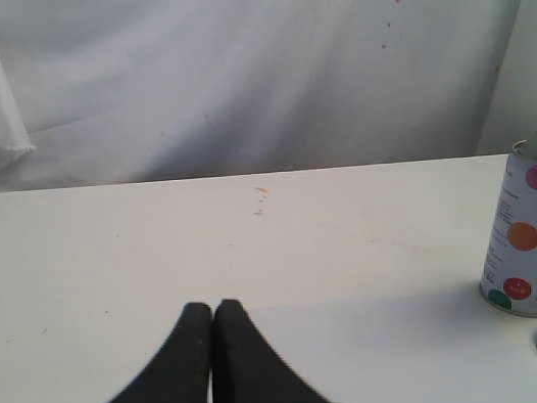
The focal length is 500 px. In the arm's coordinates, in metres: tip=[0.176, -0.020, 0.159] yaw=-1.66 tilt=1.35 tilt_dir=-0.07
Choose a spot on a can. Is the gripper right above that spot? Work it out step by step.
Can: pixel (517, 240)
Spot straight below the gripper: below the image
Gap right in the image: about 0.230 m
Gap up in the image: about 0.241 m
Image right, in the arm's axes = (cos(yaw), sin(yaw)) = (cos(-1.66), sin(-1.66)) = (-0.089, -0.996)
Image up, in the arm's axes = (-sin(yaw), cos(yaw)) = (0.996, -0.089)
Move = gap right * image right + gap up * image up = 0.230 * (-0.089, -0.996) + 0.241 * (0.996, -0.089) = (0.220, -0.251) m
Goal = tip + move = (0.176, -0.020) + (0.220, -0.251) = (0.396, -0.271) m
Length of the move = sqrt(0.220^2 + (-0.251)^2) = 0.334 m
Lined up (within 0.02 m)? 0.334 >= 0.02, so no
